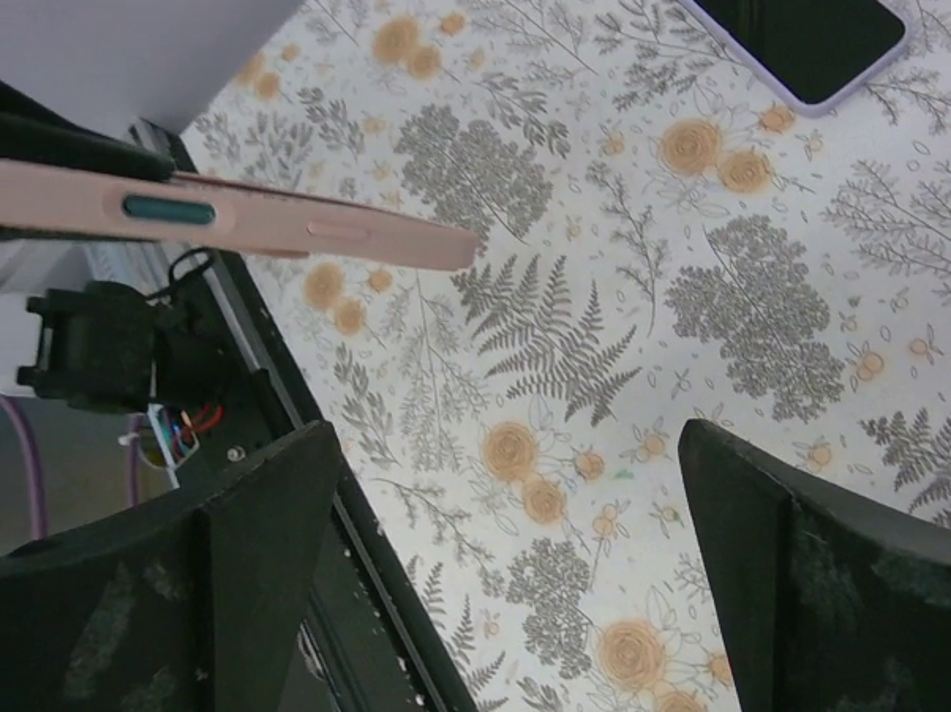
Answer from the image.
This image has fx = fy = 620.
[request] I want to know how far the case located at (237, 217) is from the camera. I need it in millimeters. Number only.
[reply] 145
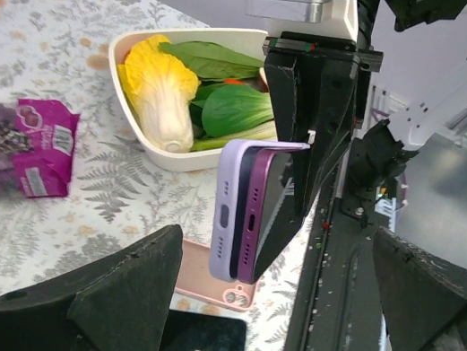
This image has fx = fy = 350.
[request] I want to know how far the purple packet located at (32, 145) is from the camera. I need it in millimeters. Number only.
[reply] 454
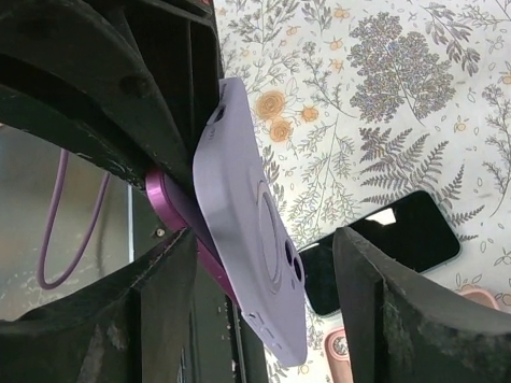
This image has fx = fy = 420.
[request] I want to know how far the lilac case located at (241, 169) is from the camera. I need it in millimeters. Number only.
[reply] 162
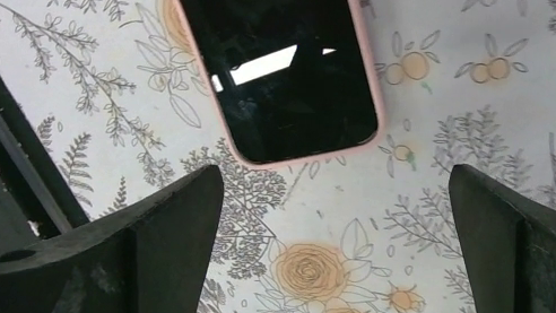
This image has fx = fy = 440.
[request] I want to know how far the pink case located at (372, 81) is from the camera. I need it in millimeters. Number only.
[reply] 191
